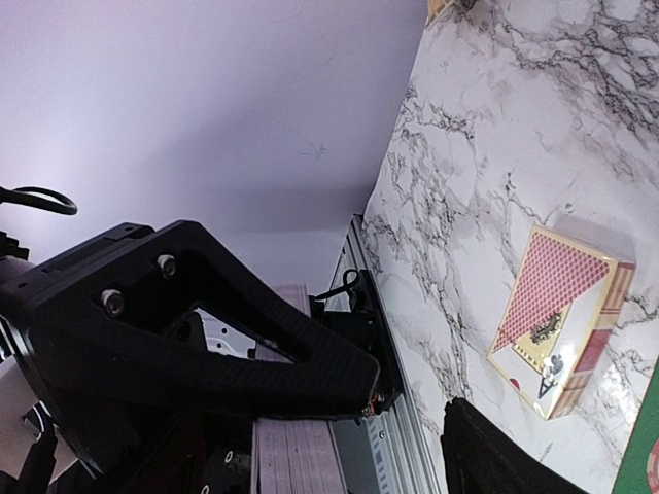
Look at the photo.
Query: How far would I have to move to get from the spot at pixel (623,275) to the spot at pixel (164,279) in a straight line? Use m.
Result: roughly 0.19 metres
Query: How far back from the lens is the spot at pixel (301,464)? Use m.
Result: roughly 0.06 metres
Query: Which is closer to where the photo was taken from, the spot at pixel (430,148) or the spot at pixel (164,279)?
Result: the spot at pixel (164,279)
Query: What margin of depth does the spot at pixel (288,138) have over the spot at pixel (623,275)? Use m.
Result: roughly 0.37 metres
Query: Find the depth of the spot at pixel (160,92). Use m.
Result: roughly 0.42 metres
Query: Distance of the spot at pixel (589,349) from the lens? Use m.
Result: roughly 0.13 metres
